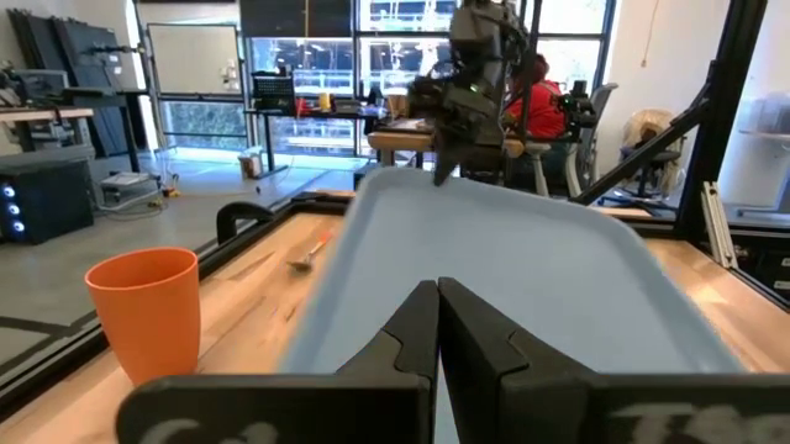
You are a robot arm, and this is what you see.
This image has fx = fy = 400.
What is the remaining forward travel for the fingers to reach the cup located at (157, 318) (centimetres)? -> 17.3
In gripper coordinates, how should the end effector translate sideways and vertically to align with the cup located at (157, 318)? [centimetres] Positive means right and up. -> [-20.3, -12.1]
